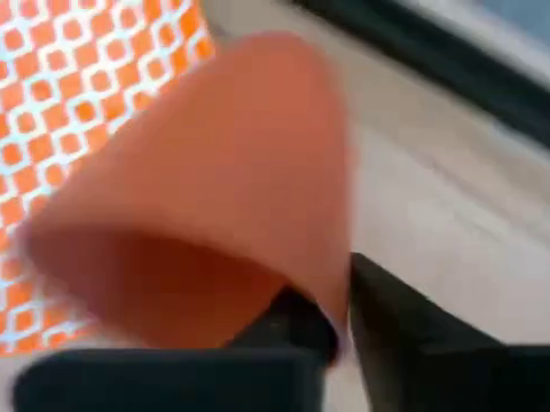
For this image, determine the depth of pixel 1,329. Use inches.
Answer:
7.2
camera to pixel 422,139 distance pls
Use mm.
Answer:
188
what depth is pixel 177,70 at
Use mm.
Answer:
186
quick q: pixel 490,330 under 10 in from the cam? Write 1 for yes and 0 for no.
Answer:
1
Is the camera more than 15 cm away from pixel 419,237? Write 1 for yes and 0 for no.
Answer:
1
